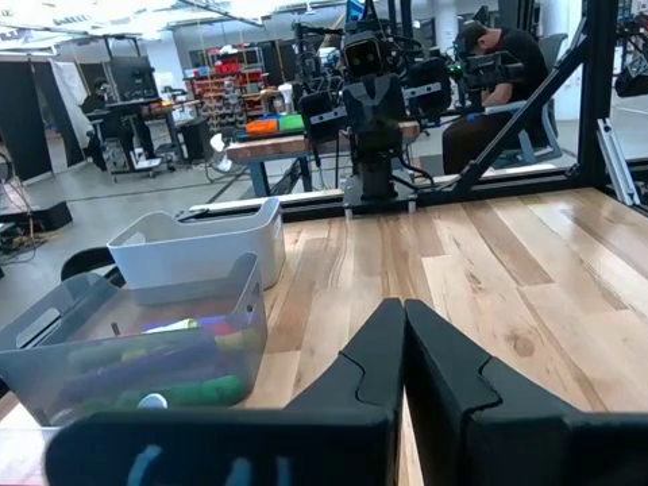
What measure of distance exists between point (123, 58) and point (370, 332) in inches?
189.72

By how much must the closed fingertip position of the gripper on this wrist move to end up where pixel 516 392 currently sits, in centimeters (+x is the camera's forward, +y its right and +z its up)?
(-4.8, 0.6, -0.1)

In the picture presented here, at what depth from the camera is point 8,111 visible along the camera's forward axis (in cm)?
352.3

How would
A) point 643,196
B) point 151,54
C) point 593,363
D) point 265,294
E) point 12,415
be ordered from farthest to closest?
point 151,54 > point 643,196 > point 265,294 > point 12,415 > point 593,363

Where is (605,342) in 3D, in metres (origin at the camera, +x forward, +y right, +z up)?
(0.340, 0.235, -0.083)

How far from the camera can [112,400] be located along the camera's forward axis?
36.3cm

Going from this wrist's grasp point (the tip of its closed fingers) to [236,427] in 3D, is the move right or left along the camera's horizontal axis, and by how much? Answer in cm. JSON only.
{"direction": "left", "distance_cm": 2.8}

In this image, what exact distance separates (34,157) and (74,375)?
4.063 m

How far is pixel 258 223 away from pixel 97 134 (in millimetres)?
4292

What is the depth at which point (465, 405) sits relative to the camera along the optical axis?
0.059 m

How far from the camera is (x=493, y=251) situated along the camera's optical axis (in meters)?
0.532

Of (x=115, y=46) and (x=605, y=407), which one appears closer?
(x=605, y=407)

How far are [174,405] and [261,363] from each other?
0.080 metres

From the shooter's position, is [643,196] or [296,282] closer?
[296,282]

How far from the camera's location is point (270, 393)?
361 millimetres

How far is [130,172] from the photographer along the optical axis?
4.446m

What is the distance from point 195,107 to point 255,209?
3.720m

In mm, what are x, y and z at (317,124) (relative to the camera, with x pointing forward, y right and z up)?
(567, -6, 151)

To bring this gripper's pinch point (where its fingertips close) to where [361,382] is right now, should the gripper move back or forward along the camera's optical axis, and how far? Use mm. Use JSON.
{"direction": "back", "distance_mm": 43}

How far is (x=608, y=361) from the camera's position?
0.320 meters

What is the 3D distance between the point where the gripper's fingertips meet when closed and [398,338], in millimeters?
28

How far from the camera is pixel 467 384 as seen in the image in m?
0.064

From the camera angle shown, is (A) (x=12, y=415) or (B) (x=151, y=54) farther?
(B) (x=151, y=54)

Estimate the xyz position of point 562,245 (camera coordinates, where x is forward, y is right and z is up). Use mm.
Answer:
(515, 296, -2)

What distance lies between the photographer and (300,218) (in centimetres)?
77.0

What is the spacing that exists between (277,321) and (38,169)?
407.0 cm

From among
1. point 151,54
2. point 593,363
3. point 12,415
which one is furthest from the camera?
point 151,54
